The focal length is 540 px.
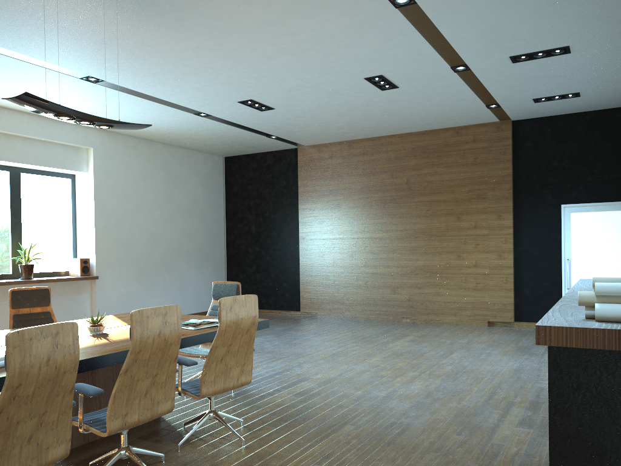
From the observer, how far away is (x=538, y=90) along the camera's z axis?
781 cm

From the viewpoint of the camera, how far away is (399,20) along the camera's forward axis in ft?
17.5

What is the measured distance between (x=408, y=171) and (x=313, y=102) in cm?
301

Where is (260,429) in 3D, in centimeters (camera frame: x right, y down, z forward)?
(-41, 140, 436)

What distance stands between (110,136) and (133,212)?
1.46 m

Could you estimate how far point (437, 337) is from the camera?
8.77 meters

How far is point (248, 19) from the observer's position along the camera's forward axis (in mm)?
5253

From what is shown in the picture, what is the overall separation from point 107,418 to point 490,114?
8.12 metres

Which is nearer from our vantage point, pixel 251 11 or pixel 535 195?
pixel 251 11

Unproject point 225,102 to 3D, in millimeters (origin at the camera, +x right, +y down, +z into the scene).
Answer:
(-1287, -2357, 8172)

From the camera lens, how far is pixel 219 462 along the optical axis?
146 inches

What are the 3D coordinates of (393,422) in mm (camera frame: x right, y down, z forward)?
(694, 1376, 4506)

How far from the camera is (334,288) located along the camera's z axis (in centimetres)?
1136

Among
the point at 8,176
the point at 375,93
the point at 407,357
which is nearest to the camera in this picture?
the point at 407,357

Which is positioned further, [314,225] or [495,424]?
[314,225]

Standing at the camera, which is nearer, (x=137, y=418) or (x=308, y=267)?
(x=137, y=418)

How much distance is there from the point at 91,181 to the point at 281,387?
602 cm

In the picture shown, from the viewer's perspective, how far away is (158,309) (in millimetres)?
3273

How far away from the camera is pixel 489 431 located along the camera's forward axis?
13.9 feet

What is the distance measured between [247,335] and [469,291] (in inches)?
268

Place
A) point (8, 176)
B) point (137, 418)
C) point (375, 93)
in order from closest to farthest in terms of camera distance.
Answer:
1. point (137, 418)
2. point (375, 93)
3. point (8, 176)

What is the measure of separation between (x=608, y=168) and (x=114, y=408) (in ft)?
28.6

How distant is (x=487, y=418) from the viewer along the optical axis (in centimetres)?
454
